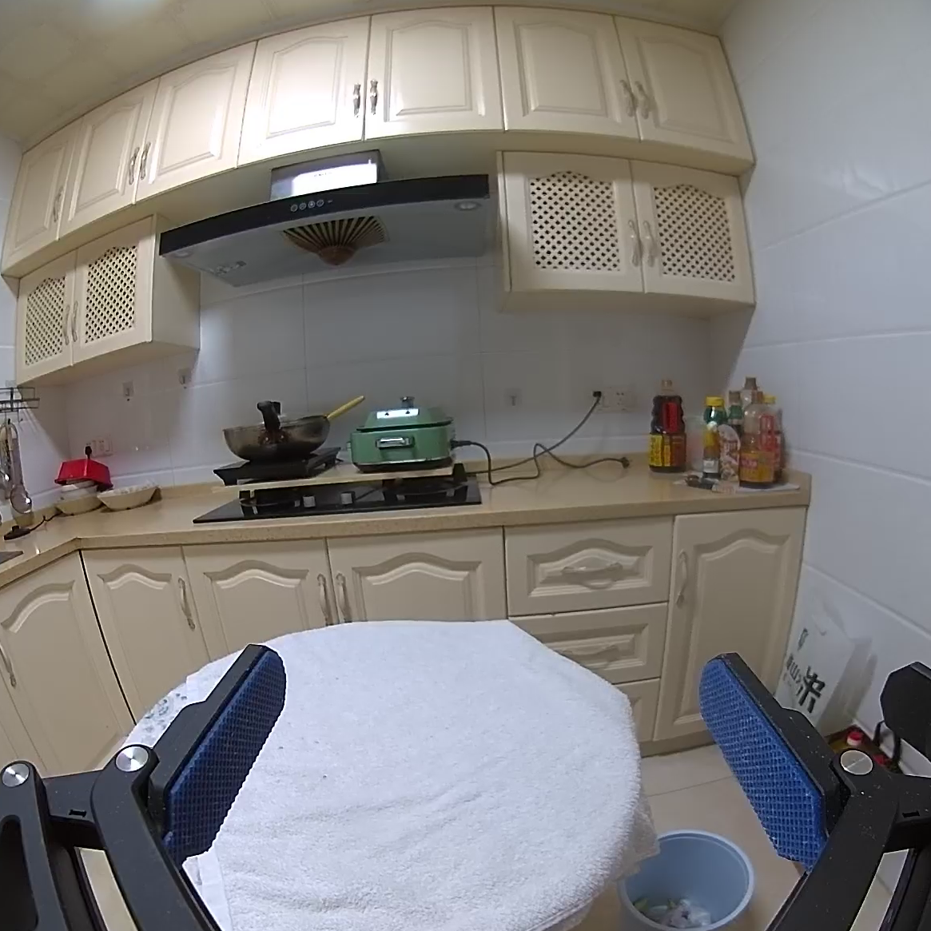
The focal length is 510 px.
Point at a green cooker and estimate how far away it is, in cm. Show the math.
Location: (406, 437)
Opposite edges: (351, 436), (453, 429)
Apparent size = sqrt((453 - 351)**2 + (436 - 429)**2) = 102 px
Physical size ~ 25.8 cm
Depth = focal length * physical size / apparent size = 510 * 25.8 / 102 = 129.0 cm
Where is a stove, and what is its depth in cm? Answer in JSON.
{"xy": [423, 491], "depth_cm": 129.3}
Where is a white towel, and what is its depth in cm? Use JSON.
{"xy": [441, 801], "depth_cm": 34.5}
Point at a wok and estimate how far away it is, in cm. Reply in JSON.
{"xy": [272, 440], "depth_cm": 125.5}
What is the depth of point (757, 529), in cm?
121.4
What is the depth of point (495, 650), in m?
0.59
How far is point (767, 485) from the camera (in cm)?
123.8
